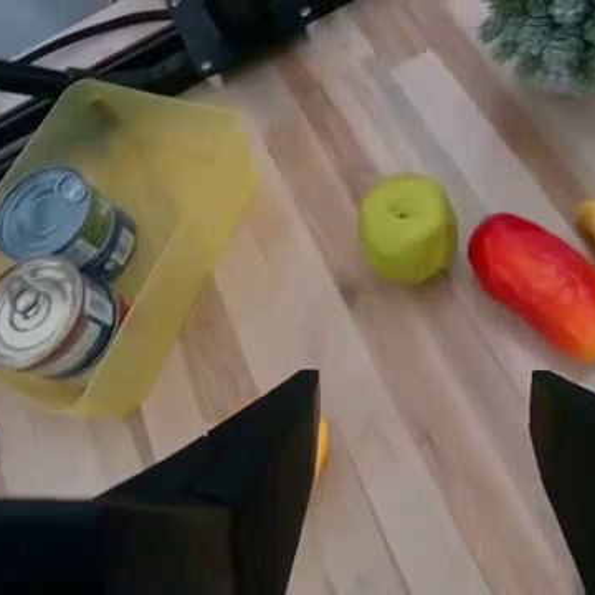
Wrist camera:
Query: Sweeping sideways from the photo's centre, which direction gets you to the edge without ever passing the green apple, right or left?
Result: left
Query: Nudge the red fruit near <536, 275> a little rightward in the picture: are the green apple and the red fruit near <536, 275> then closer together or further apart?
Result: further apart
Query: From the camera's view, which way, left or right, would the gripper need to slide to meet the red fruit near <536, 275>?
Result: right
